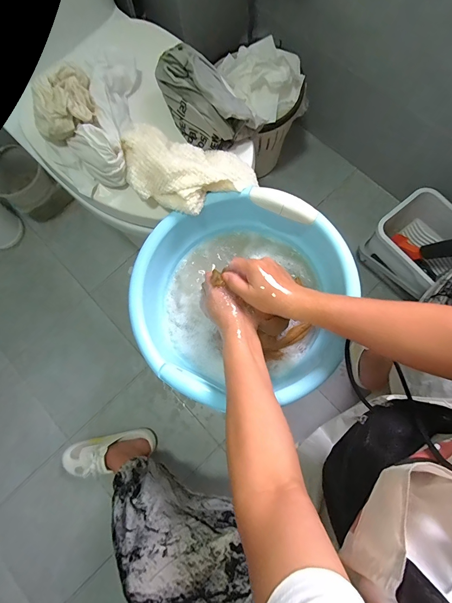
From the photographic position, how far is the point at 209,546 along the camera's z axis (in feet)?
1.41

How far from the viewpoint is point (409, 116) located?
2.456 feet

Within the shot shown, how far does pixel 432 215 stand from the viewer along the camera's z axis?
0.80 m

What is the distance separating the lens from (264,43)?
2.428 ft

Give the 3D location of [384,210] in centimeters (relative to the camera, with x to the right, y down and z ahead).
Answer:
(50.2, -28.9, 96.6)

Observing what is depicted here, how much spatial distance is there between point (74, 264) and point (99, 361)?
1.095 feet

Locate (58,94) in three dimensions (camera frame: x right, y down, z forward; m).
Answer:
(-0.250, -0.310, 0.457)

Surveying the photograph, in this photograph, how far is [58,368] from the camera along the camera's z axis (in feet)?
3.05

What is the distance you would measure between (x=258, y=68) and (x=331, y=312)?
0.64 metres

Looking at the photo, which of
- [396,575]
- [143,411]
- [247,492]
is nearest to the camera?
[396,575]

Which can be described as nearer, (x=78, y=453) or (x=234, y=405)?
(x=234, y=405)

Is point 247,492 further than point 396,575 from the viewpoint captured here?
Yes

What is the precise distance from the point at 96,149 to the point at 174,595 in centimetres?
63.7

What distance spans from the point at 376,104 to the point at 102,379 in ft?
3.60

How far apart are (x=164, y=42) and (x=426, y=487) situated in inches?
31.73

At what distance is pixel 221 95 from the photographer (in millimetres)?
475

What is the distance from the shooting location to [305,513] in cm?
26.0

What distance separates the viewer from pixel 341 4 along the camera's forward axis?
27.65 inches

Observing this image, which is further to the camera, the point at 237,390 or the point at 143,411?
the point at 143,411

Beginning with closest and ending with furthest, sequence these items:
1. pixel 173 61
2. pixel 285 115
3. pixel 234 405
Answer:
1. pixel 234 405
2. pixel 173 61
3. pixel 285 115

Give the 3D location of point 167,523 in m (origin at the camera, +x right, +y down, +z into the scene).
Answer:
(-0.091, 0.343, 0.473)

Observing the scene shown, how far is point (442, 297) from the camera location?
558 mm

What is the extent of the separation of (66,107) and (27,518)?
3.243ft
